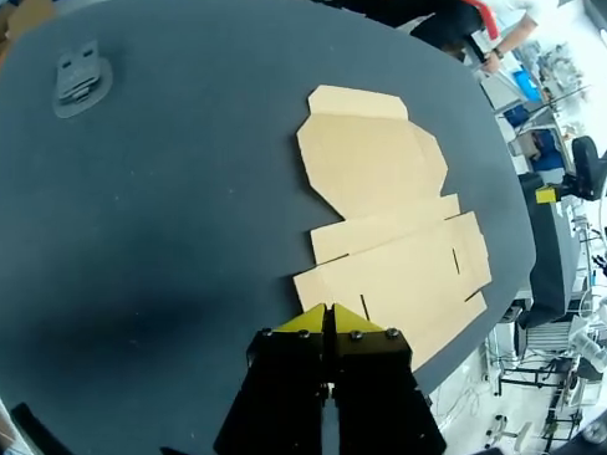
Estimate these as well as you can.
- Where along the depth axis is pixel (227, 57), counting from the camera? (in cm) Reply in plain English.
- Looks like 27.1 centimeters.
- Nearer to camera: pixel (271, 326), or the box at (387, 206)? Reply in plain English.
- Looks like pixel (271, 326).
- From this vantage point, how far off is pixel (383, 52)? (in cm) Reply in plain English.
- Roughly 41.0 centimeters.
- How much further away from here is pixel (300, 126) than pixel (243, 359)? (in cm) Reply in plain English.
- It's 7.5 centimeters deeper.
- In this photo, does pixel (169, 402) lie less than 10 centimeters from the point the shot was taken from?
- No
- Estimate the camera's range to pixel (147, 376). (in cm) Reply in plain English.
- Looks like 17.9 centimeters.
